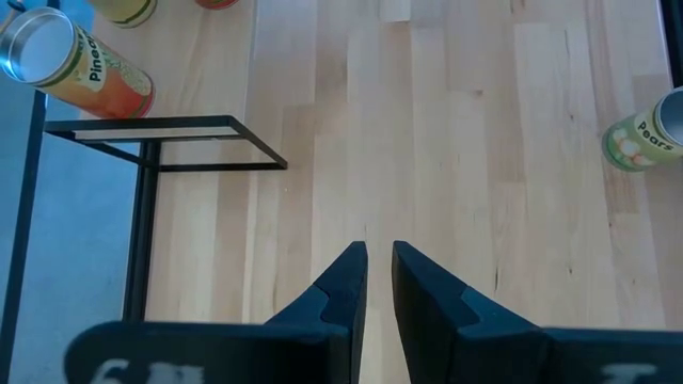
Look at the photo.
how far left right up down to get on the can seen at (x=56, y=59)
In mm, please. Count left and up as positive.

(251, 65)

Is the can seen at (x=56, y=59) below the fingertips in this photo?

no

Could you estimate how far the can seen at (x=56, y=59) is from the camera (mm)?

284

